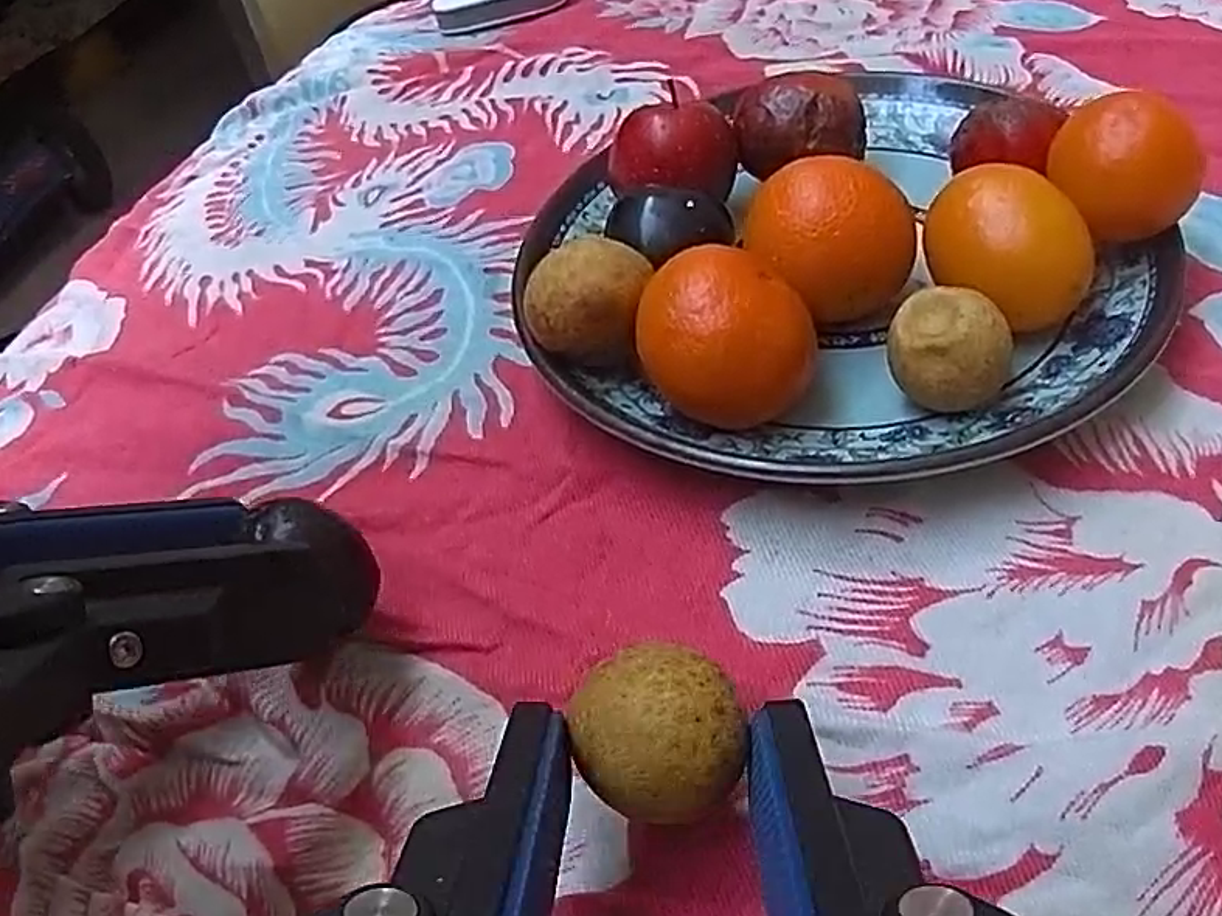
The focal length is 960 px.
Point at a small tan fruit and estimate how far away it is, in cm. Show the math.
Location: (657, 727)
Endpoints: (635, 645), (681, 822)
Apparent span = sqrt((681 - 635)**2 + (822 - 645)**2) = 183 px
Physical span ~ 2.3 cm
Distance from the camera = focal length * physical span / apparent span = 960 * 2.3 / 183 = 12.1 cm
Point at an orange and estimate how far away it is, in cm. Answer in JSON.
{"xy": [1002, 229], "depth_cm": 16.8}
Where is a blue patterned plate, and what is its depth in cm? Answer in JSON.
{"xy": [856, 432], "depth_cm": 17.5}
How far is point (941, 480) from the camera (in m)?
0.17
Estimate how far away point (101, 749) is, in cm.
16.1
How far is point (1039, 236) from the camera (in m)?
0.17
